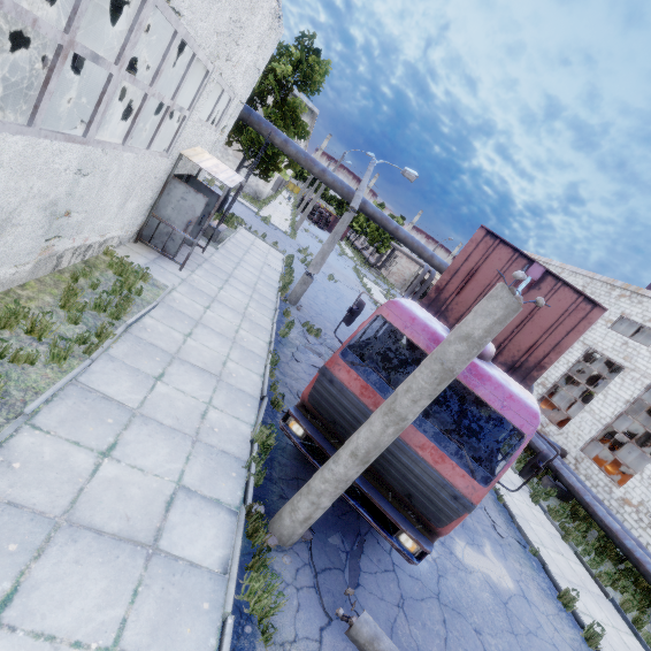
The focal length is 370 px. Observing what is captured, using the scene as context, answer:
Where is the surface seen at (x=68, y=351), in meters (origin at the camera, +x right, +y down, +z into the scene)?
(-3.91, 0.41, 5.78)

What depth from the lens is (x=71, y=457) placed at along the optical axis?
465 cm

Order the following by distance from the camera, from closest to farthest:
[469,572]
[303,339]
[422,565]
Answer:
1. [422,565]
2. [469,572]
3. [303,339]

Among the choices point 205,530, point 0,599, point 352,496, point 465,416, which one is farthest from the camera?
point 465,416

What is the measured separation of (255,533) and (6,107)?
1692 centimetres

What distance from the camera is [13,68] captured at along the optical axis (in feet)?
43.4

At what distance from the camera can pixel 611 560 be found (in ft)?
43.8

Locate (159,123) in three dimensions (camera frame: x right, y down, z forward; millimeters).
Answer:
(-3653, -4448, 8439)

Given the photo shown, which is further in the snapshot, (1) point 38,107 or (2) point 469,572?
(2) point 469,572

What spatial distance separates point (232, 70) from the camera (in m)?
10.7

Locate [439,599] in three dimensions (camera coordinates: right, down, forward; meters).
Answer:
(2.04, 4.87, 6.30)

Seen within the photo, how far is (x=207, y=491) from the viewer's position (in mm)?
5375

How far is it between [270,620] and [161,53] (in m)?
9.13

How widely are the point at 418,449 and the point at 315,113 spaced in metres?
36.2

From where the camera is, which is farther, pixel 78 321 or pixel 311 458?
pixel 78 321

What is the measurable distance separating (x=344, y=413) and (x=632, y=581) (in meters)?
15.4

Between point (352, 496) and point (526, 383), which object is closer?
point (352, 496)

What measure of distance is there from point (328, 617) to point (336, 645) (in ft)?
1.03

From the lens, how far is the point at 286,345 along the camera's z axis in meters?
11.7

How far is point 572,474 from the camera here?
1626cm

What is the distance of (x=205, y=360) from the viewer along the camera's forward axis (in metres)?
8.19

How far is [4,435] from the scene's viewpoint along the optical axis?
4.26 metres

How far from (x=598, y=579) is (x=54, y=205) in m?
16.9
